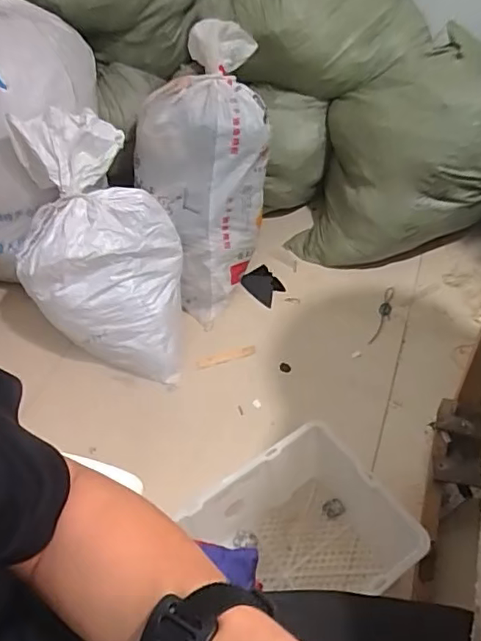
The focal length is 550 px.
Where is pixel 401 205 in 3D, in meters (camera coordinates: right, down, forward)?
(0.396, -0.284, 1.348)

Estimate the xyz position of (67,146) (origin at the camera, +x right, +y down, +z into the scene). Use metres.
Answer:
(-0.386, -0.389, 1.240)

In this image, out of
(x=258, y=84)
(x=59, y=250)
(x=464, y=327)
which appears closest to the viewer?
(x=59, y=250)

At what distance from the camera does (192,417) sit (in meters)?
1.266

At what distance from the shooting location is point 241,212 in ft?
4.500

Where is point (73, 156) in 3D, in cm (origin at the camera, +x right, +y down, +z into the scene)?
(-37.8, -37.0, 125.1)

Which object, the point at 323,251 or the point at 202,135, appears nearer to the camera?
the point at 202,135

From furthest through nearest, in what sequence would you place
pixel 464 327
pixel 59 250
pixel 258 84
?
pixel 258 84 > pixel 464 327 > pixel 59 250

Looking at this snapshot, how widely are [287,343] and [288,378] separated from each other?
9.6 cm

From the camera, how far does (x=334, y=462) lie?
1.090m

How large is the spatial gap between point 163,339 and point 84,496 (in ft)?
3.141

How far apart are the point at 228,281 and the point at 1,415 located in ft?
3.716

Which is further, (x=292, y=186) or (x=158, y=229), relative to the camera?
(x=292, y=186)

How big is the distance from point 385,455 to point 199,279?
0.625 metres

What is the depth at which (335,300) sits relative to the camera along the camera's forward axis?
55.50 inches

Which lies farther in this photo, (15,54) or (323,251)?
(323,251)

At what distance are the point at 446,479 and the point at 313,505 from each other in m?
0.261

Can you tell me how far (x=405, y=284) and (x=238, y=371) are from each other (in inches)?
19.89

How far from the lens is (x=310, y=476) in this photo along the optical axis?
3.612 feet

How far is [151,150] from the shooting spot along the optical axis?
134.9 cm

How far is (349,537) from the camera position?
3.419ft

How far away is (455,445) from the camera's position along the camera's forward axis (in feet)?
3.487

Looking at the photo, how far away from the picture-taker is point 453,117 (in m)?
1.215
